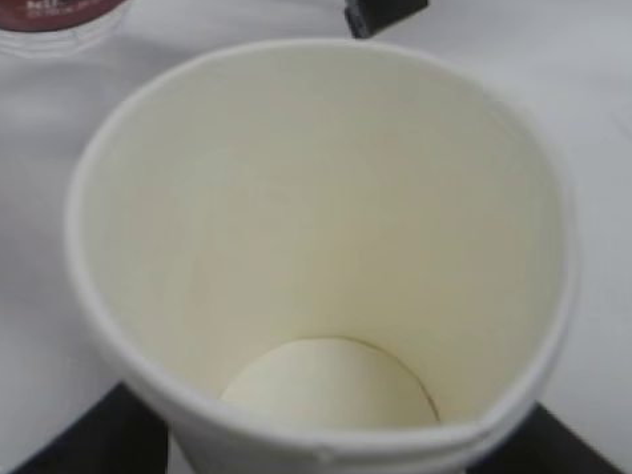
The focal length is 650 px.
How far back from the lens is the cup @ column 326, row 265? 15 centimetres
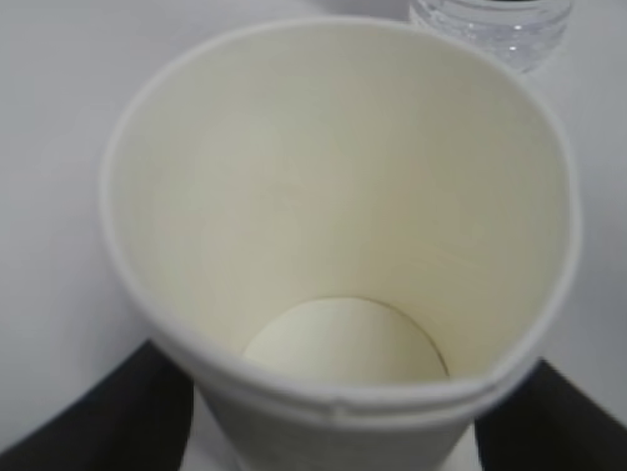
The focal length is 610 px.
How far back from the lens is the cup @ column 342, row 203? 14 centimetres
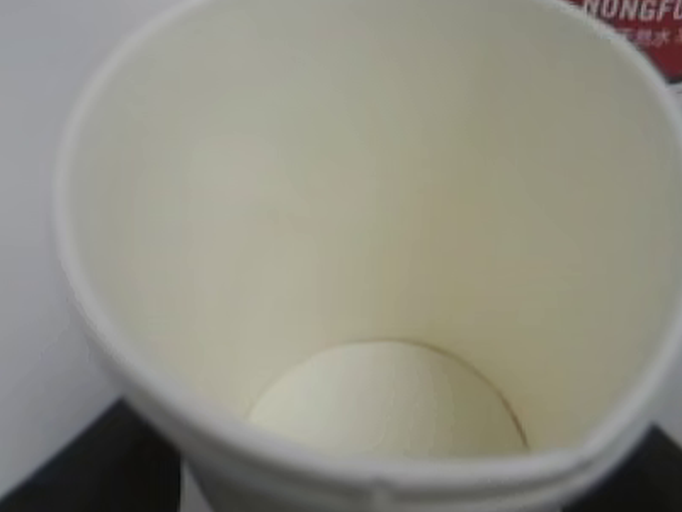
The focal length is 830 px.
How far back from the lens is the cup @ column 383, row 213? 14 centimetres
